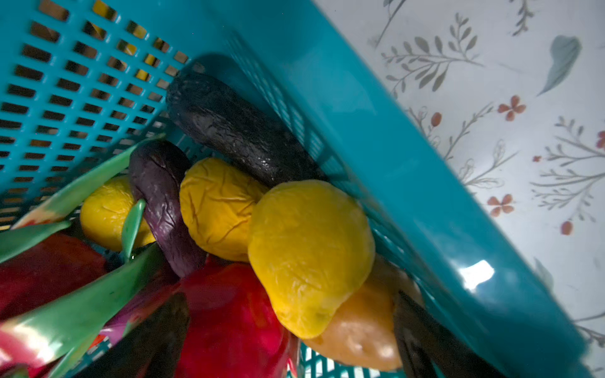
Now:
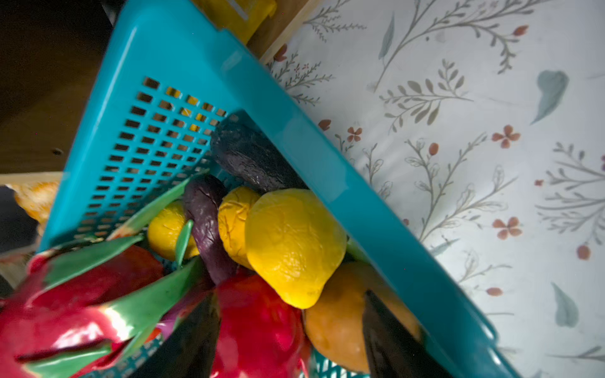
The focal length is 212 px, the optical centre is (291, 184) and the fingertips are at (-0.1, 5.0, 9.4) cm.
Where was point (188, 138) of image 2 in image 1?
[134, 89]
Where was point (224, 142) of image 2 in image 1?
[188, 95]
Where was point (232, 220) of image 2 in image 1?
[199, 199]
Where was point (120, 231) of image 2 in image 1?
[33, 217]
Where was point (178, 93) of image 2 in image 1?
[114, 14]
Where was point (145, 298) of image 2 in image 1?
[79, 304]
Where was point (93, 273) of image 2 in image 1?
out of view
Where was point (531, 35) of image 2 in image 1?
out of view
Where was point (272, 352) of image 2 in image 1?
[258, 359]
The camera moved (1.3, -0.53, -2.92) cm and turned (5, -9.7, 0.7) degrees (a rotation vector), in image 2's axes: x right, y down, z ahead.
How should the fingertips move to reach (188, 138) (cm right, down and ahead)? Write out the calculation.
Match in image 1: (134, 89)
Lens distortion: small, but non-square pixels can throw off triangulation
Depth ~ 18.1 cm
Right of the camera ~ -8.8 cm
Down from the camera ~ -3.7 cm
From the fingertips = (right, down, depth) - fingertips = (-8.8, -3.7, 18.1) - (-0.1, 5.0, 9.4) = (-8.7, -8.7, 8.7) cm
Would closing now pinch that exact spot? no
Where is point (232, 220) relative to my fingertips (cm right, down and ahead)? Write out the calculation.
Match in image 1: (199, 199)
Lens distortion: small
Corrected for the turn = (199, 199) rotated by (-5, 9.7, -0.7) degrees = (239, 217)
Disparity in x = 239 - 232 = 7 px, too small to triangulate
Depth ~ 15.7 cm
Right of the camera ~ -4.4 cm
Down from the camera ~ 2.5 cm
From the fingertips = (right, down, depth) - fingertips = (-4.4, 2.5, 15.7) - (-0.1, 5.0, 9.4) = (-4.3, -2.5, 6.3) cm
Would closing now pinch that exact spot? no
